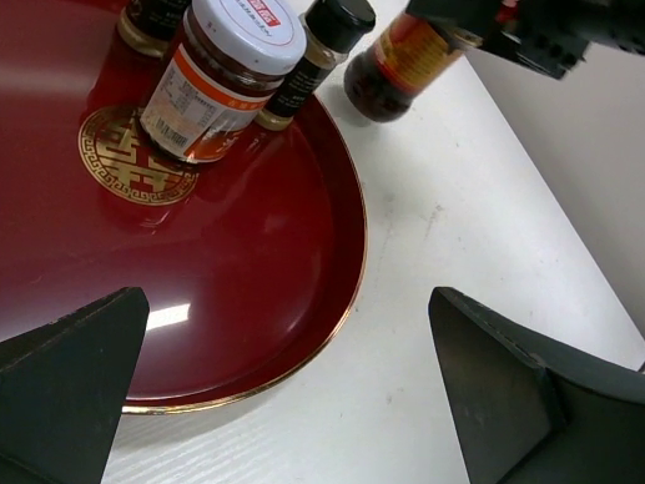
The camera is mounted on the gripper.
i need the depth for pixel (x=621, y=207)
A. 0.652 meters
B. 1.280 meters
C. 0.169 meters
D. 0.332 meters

A. 0.652 meters

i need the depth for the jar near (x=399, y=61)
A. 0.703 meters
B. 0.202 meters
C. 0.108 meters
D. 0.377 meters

D. 0.377 meters

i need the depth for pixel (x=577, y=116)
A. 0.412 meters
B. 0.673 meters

B. 0.673 meters

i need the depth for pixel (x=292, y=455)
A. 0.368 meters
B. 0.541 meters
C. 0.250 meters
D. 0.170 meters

C. 0.250 meters

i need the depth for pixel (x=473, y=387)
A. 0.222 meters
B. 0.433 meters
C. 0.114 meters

C. 0.114 meters

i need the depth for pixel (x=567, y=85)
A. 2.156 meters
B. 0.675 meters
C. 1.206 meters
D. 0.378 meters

B. 0.675 meters

